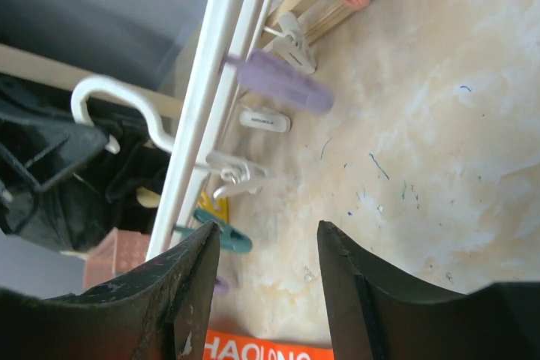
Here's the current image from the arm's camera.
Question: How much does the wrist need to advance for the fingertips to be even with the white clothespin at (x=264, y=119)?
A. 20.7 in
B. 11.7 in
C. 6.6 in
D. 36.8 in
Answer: C. 6.6 in

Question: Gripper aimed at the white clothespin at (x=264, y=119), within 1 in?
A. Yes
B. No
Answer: B. No

